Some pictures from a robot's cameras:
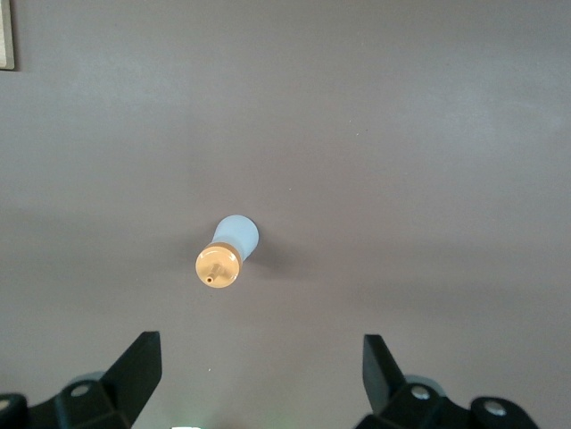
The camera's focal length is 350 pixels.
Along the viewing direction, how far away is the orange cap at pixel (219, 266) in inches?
16.0 inches.
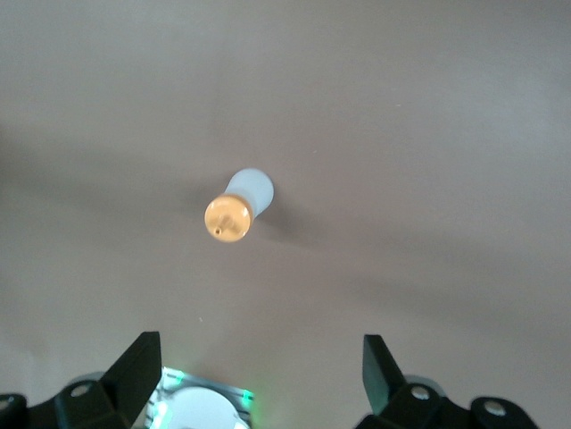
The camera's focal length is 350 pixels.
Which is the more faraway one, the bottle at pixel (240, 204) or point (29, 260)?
Point (29, 260).
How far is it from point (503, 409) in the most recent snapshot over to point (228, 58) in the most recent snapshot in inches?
19.8 inches.
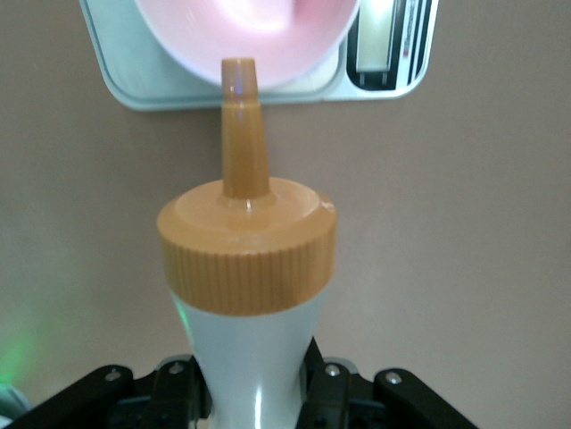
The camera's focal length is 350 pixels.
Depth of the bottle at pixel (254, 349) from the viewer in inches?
4.1 inches.
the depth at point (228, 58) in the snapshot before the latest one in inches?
19.3 inches.
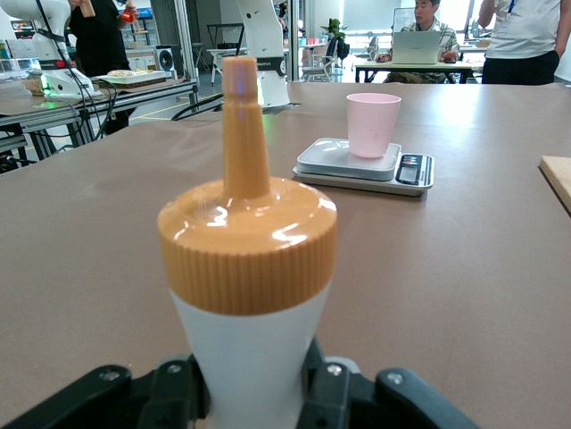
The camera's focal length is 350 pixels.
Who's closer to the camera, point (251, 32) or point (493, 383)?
Point (493, 383).
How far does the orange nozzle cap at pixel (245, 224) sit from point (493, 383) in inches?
9.0 inches.
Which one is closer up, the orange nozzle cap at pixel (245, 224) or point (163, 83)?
The orange nozzle cap at pixel (245, 224).
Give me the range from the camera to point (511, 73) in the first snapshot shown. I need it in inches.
20.2 inches.
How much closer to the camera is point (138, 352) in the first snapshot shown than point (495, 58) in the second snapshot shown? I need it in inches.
13.1 inches.
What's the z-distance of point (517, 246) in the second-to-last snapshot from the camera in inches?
12.4 inches.
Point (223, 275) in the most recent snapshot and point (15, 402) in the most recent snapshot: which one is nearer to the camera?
Point (223, 275) in the most recent snapshot.
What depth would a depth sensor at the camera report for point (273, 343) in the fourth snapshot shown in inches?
3.5 inches.
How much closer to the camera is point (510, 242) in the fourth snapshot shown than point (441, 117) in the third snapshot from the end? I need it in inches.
4.5 inches.
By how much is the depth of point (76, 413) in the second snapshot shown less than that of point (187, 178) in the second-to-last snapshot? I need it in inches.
7.4 inches.
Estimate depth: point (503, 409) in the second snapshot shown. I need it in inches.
3.7 inches.
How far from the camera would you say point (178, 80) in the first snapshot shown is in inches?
20.7 inches.
